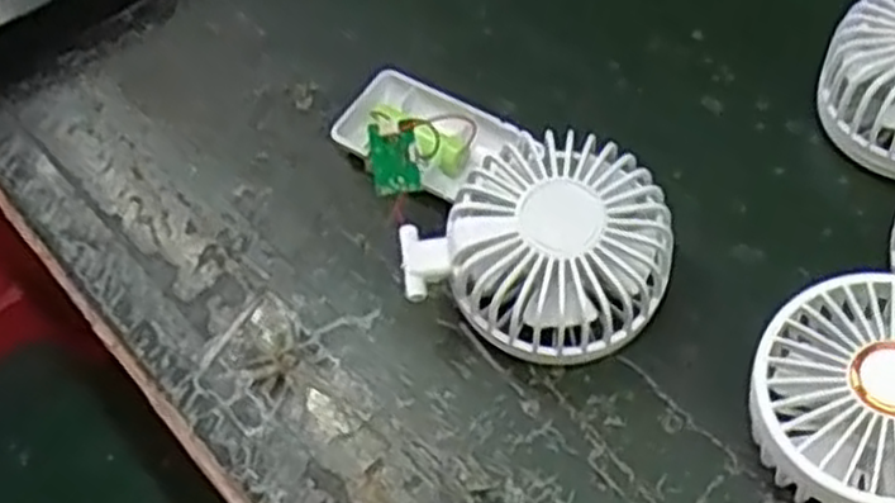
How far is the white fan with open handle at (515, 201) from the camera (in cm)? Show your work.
Edge pixels: (329, 135), (674, 249)
Physical size ~ 14.7 cm
Apparent size = sqrt((674 - 329)**2 + (249 - 135)**2) = 363 px
Focal length ~ 970 px
Distance = focal length * physical size / apparent size = 970 * 14.7 / 363 = 39.3 cm
